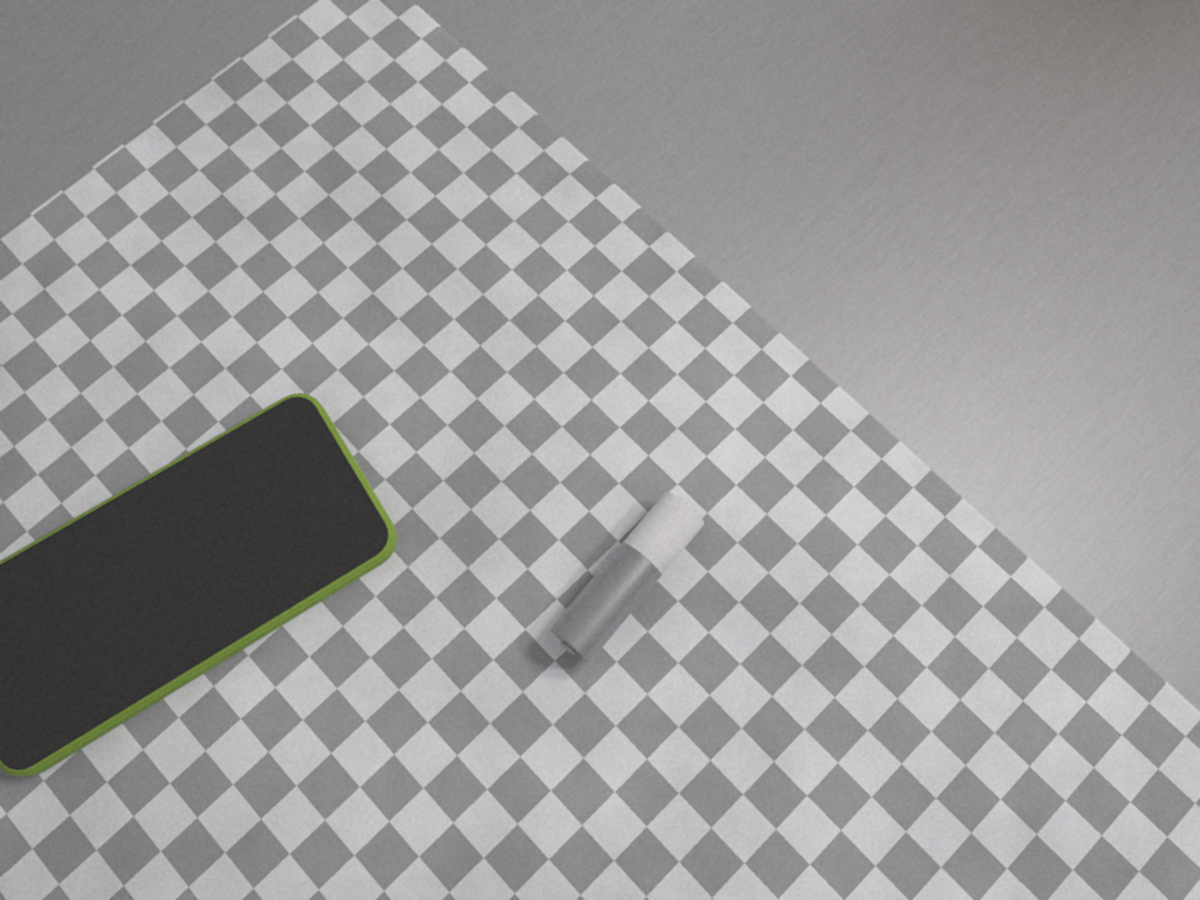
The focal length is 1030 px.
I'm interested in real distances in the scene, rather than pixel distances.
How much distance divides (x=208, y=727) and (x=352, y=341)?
0.500ft

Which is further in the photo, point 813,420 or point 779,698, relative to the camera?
point 813,420

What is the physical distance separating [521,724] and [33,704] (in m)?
0.17

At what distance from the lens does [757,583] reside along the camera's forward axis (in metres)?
0.38

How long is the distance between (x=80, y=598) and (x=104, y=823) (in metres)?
0.08

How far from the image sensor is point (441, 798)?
35.4cm

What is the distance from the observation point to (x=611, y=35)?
1412mm

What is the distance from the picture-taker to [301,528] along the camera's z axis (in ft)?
1.23

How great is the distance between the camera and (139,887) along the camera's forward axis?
1.138ft

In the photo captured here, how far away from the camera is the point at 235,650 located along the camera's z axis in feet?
1.19

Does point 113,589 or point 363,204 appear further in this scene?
point 363,204

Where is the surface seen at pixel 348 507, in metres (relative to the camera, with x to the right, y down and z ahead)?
(-0.092, 0.021, 0.376)

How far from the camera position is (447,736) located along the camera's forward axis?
0.36 metres

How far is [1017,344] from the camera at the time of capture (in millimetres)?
1272

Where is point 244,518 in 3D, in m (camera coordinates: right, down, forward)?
(-0.130, 0.025, 0.376)

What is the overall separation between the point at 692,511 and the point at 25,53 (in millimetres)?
1448

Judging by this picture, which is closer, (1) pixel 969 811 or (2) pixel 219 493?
(1) pixel 969 811
